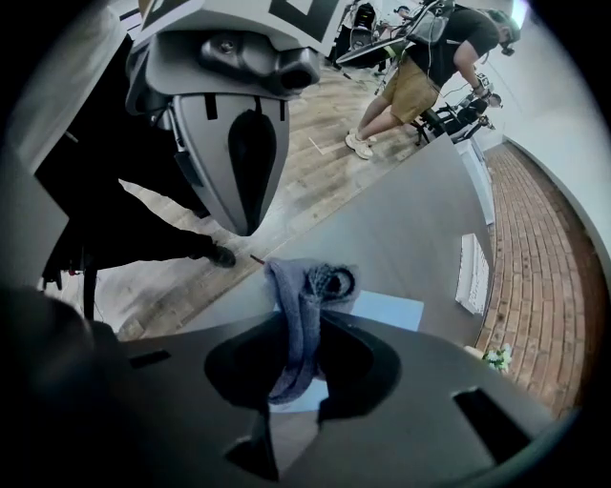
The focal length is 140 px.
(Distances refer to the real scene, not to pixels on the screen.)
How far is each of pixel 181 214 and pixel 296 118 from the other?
1195 millimetres

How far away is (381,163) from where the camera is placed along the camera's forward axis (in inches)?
49.41

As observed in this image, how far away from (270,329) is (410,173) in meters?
0.313

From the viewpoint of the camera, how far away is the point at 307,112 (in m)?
1.094

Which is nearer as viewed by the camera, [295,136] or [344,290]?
[344,290]

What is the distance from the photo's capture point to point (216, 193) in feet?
0.248

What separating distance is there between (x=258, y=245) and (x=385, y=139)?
5.833 feet

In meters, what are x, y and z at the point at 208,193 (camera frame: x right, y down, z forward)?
(-0.057, -0.028, 0.075)

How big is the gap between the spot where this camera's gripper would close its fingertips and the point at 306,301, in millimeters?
19

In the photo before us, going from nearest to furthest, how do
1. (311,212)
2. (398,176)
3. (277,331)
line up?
(277,331)
(398,176)
(311,212)

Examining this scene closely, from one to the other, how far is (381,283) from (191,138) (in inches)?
8.51

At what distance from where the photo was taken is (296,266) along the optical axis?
4.31 inches

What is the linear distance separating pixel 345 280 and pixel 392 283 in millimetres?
111

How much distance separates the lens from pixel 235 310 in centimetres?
11.7

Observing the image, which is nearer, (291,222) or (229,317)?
(229,317)

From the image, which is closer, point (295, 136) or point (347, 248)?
point (347, 248)

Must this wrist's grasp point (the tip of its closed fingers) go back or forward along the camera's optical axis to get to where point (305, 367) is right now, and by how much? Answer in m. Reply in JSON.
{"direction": "back", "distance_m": 0.028}

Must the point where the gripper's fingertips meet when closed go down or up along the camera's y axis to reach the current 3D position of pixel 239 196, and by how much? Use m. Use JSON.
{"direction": "up", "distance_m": 0.082}

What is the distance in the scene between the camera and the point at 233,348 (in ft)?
0.161

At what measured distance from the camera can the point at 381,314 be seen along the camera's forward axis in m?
0.151

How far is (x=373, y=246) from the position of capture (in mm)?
169

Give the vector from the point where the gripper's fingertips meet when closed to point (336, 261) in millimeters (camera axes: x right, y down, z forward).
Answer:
(41, -30, 44)

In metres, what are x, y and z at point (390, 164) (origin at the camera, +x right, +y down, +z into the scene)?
(0.919, -0.811, 1.299)

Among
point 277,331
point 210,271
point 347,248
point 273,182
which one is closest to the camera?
point 277,331

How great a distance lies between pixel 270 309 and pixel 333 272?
0.069 m

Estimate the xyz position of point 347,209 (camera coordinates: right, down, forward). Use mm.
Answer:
(51, -37, 164)

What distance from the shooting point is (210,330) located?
0.060m
